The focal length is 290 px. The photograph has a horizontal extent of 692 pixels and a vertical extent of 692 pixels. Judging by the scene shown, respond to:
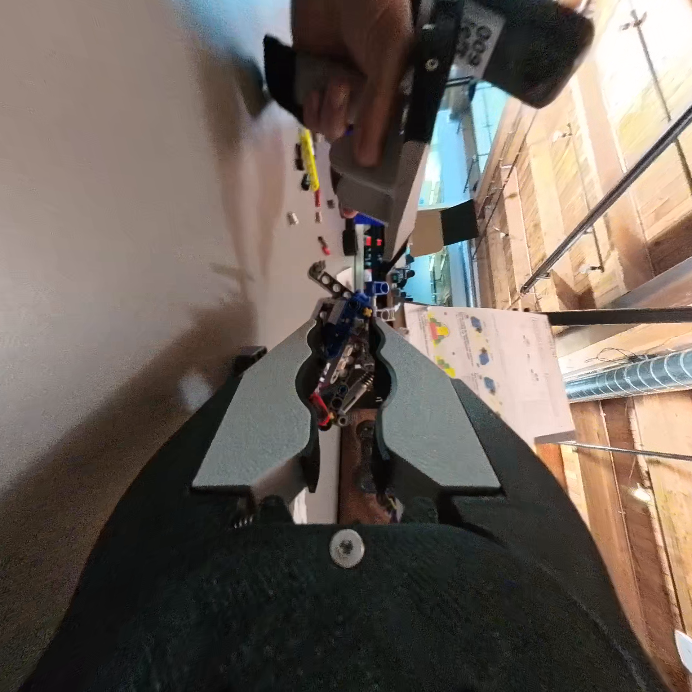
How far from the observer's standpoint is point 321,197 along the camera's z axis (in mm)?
365

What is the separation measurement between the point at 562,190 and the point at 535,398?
5.583 metres

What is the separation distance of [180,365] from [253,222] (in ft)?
0.353

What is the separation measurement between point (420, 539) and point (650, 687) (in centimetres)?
3.3

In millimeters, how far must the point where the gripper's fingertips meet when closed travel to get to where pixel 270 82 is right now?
171

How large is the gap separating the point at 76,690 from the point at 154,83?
0.163 meters

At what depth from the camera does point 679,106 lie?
2.681 metres

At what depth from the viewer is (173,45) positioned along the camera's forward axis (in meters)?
0.119

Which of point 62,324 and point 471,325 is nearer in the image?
point 62,324

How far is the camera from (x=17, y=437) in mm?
66

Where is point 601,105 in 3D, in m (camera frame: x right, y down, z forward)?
(3.164, -2.976, 3.597)

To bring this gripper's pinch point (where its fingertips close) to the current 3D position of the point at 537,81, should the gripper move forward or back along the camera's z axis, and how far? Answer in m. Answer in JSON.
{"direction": "forward", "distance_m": 0.039}

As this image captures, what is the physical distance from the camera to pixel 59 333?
7.5 cm

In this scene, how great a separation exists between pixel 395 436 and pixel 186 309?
10.0 centimetres

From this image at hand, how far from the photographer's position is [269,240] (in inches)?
8.14

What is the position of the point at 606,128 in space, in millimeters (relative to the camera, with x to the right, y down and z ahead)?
(3142, -2624, 3508)

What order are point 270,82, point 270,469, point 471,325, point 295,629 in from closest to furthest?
point 295,629 → point 270,469 → point 270,82 → point 471,325

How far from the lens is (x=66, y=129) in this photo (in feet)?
0.257

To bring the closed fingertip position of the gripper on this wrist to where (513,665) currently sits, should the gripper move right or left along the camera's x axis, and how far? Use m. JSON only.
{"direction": "right", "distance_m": 0.022}

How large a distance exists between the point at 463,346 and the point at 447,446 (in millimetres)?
572

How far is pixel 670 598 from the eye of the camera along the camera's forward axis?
2686mm

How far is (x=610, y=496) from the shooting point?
3445 mm

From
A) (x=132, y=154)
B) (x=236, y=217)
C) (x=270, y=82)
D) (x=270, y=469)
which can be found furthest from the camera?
(x=270, y=82)

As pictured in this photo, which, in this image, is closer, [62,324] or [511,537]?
[511,537]

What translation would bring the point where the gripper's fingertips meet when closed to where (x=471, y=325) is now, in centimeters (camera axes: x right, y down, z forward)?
(26.9, -2.8, 46.9)

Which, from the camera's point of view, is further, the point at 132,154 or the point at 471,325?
the point at 471,325

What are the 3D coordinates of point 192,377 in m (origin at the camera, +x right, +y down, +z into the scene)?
(-0.065, 0.013, 0.123)
